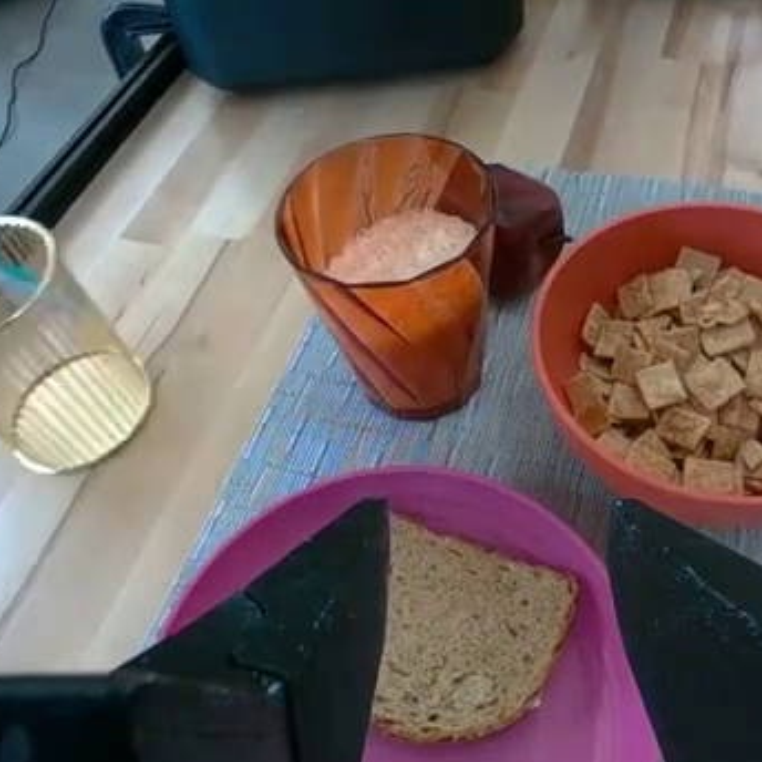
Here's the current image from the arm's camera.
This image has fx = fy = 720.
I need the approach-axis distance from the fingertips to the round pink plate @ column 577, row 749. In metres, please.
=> roughly 0.107 m
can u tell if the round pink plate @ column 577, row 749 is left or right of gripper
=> right
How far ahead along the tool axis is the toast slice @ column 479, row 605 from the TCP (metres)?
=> roughly 0.142 m
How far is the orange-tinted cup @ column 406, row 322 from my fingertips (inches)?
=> roughly 7.1 in
